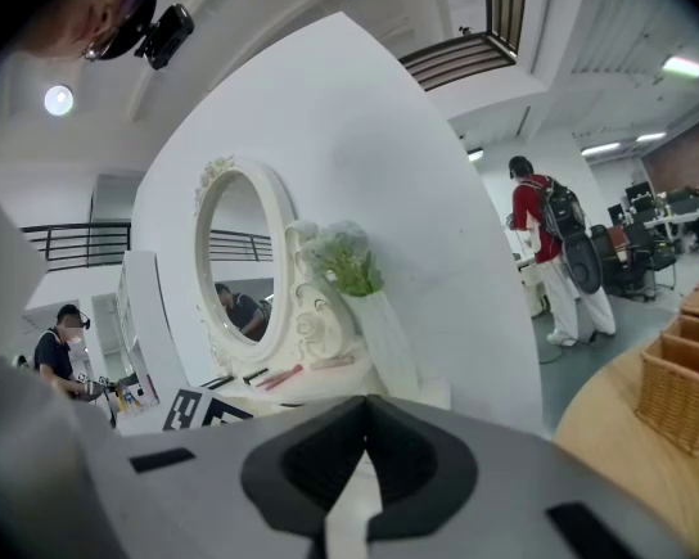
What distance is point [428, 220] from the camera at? 0.338 meters
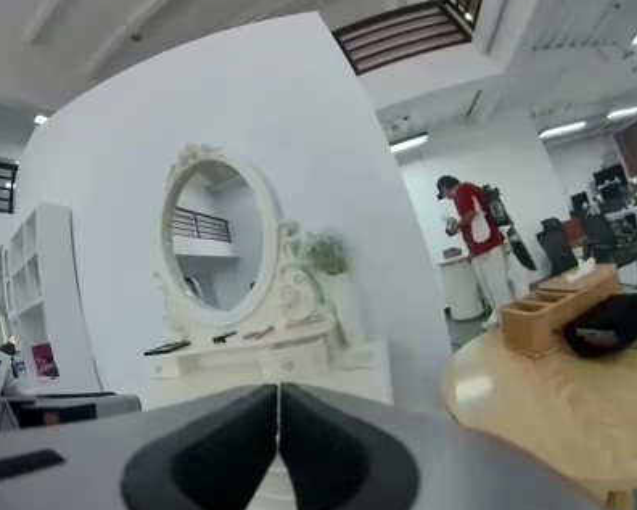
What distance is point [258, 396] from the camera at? 0.093 meters
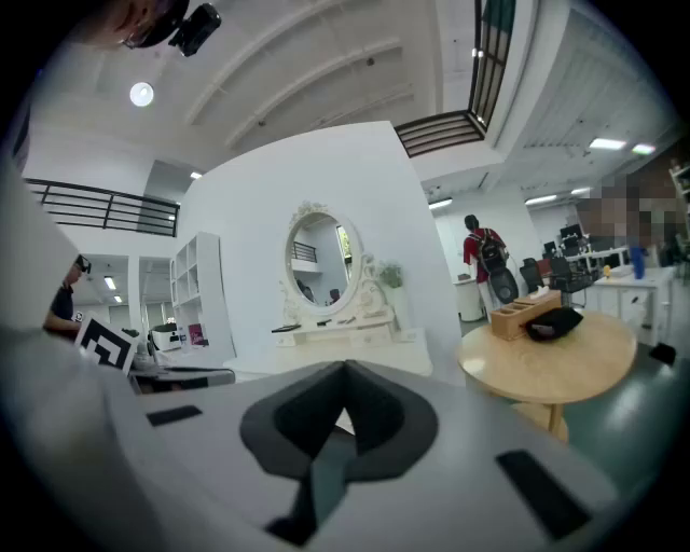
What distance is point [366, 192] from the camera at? 0.871 meters
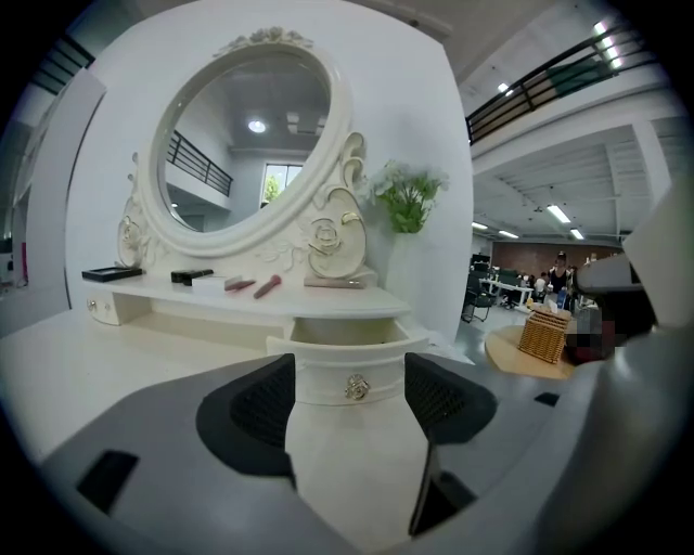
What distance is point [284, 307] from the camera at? 0.193 meters
